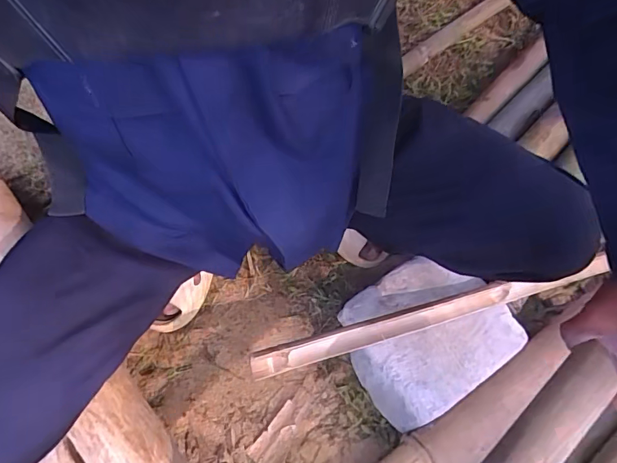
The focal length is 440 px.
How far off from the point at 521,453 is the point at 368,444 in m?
0.350

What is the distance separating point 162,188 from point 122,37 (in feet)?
0.604

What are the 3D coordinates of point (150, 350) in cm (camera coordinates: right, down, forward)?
(-24.9, 18.8, 69.1)

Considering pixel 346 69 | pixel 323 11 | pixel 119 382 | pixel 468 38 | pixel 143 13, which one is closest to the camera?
pixel 143 13

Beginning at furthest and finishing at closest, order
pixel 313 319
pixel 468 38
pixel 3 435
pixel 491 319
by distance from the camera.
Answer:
pixel 468 38
pixel 313 319
pixel 491 319
pixel 3 435

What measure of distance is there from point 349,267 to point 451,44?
0.556 metres

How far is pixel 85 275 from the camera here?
438 mm

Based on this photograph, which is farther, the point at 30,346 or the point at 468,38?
the point at 468,38

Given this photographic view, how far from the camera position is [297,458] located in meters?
0.624

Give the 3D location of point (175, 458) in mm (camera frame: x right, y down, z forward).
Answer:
(-161, 274, 531)

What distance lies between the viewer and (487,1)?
0.949 m

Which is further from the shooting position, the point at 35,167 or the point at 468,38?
the point at 468,38

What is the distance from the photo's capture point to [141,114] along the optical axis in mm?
296

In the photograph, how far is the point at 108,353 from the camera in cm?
46.6

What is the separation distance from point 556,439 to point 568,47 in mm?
300

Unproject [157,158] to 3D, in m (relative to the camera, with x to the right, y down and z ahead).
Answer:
(-0.121, -0.058, 0.350)

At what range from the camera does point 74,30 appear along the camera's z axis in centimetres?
22.0

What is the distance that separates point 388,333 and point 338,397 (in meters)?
0.167

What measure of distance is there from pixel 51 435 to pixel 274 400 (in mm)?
312

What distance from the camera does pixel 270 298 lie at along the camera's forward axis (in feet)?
2.409

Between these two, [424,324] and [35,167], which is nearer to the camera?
[424,324]

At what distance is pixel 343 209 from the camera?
0.467m

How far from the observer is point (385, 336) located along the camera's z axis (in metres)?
0.558
